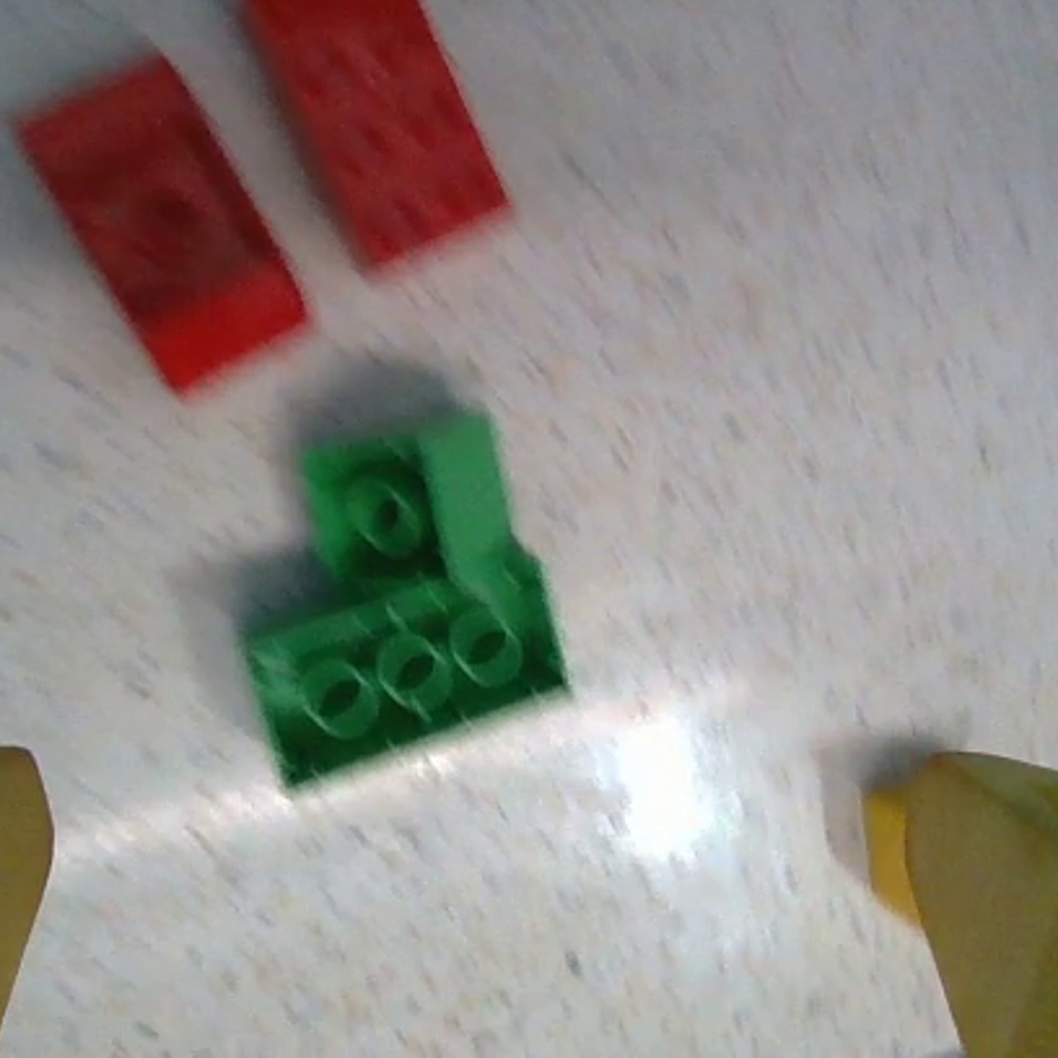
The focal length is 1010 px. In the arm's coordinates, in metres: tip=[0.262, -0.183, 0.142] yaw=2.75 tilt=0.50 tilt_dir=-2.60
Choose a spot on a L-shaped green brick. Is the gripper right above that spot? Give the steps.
L-shaped green brick: pixel (405, 605)
Spot straight below the gripper: (286, 550)
Gap right in the image ≈ 0.021 m
Gap up in the image ≈ -0.009 m
Image right, in the arm's axes = (cos(yaw), sin(yaw)) = (cos(2.75), sin(2.75)) = (-0.924, 0.382)
Image up, in the arm's axes = (-sin(yaw), cos(yaw)) = (-0.382, -0.924)
Move = gap right × image right + gap up × image up = 0.021 × (-0.924, 0.382) + (-0.009) × (-0.382, -0.924) = (-0.016, 0.016) m
Target = tip + move = (0.262, -0.183) + (-0.016, 0.016) = (0.246, -0.167) m
Distance to move = √((-0.016)² + 0.016²) = 0.023 m
Lined up (within 0.02 m)? 0.023 ≥ 0.02, so no
